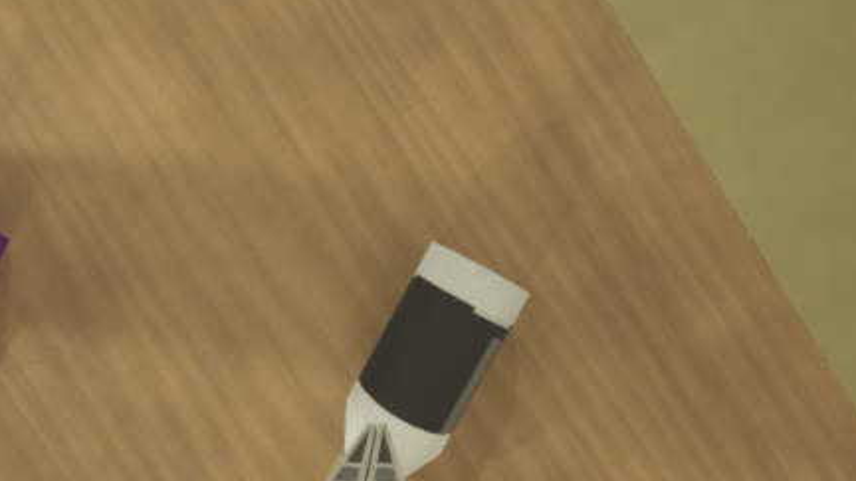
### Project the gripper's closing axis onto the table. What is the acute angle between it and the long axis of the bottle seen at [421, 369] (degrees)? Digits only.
63

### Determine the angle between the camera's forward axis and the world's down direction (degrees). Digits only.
2

